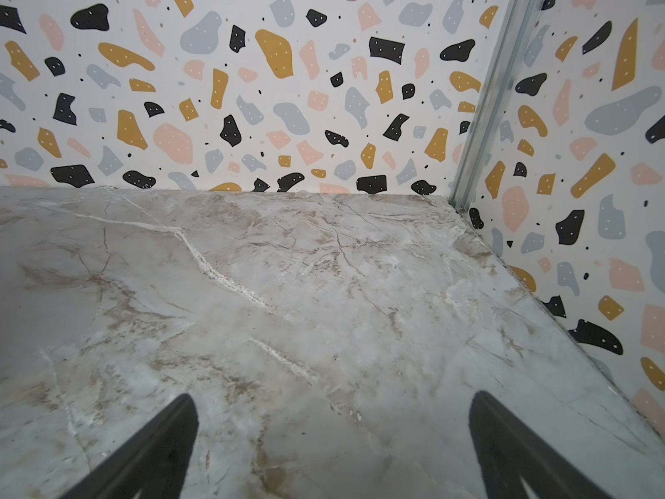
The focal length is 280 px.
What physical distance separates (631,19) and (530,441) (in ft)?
1.35

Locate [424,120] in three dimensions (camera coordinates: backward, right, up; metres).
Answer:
(-0.461, 0.154, 0.201)

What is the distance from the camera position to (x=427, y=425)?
0.20 meters

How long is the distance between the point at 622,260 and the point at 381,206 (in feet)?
0.94

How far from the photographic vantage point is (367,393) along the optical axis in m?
0.21

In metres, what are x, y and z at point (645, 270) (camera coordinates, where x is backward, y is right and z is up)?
(-0.261, 0.295, -0.019)

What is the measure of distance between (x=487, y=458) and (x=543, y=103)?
44.1 cm

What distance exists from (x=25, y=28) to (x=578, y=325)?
763 millimetres

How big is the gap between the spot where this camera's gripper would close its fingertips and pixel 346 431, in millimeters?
114

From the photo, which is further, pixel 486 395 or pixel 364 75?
pixel 364 75

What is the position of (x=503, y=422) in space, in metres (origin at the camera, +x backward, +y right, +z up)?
(-0.076, 0.047, -0.044)

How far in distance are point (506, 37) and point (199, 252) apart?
1.637 feet

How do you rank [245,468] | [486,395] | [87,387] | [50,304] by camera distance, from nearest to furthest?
[486,395] < [245,468] < [87,387] < [50,304]

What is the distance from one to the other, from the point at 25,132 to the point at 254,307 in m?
0.47

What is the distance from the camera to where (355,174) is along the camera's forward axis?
19.69 inches

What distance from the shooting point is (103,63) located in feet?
1.26

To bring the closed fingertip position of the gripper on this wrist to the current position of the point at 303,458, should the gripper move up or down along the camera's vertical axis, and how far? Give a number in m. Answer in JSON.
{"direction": "down", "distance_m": 0.072}

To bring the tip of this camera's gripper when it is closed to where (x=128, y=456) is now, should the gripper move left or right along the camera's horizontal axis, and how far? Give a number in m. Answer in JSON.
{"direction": "left", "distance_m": 0.049}

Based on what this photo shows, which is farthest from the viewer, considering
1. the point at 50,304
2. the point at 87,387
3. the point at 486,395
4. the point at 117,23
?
the point at 117,23

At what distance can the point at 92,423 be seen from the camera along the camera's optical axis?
181 mm

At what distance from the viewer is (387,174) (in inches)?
19.92

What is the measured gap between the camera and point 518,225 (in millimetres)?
408

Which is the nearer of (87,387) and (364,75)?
(87,387)

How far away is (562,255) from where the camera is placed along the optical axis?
0.34 m

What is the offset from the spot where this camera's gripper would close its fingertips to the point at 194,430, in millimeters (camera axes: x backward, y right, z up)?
(0, -46, -7)

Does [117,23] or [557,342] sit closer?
[557,342]

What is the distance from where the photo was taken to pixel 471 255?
361 millimetres
